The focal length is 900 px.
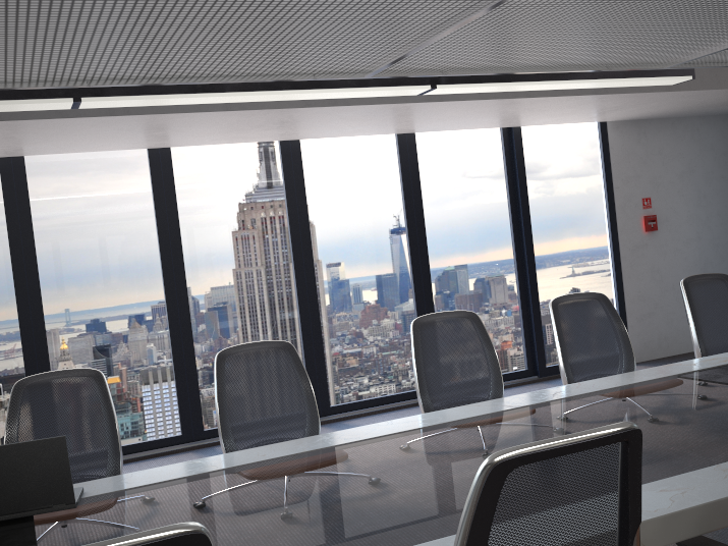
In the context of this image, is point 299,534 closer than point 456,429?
Yes

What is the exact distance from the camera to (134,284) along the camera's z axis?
25.1ft

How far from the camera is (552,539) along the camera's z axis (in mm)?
2012

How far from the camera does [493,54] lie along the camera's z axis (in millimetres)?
3740

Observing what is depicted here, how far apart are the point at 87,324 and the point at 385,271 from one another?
8.79 feet

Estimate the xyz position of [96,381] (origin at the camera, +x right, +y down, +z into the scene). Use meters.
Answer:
(-1.21, 0.49, 4.16)

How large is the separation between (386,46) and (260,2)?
2.81 feet

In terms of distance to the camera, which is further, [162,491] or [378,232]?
[378,232]

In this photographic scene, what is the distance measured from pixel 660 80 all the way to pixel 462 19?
344 cm

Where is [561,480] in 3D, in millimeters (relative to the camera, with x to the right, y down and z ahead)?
(432, 453, 1959)

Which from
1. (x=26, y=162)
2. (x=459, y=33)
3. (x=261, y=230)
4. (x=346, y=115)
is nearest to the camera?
(x=459, y=33)

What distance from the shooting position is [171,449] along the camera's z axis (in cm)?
769

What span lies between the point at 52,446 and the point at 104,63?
4.47ft

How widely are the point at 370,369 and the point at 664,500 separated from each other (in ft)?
19.3

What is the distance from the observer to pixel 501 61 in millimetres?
3922

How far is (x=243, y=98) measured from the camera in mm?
4999

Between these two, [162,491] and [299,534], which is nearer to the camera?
[299,534]

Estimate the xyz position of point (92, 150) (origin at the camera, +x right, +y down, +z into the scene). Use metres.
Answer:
(-2.13, -0.97, 7.22)

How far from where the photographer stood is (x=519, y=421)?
12.8 ft

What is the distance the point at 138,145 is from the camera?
7203 mm

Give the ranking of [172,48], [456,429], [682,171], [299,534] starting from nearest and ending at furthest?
[299,534], [172,48], [456,429], [682,171]

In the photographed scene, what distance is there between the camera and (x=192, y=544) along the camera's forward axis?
62.1 inches

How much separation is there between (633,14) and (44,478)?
270cm
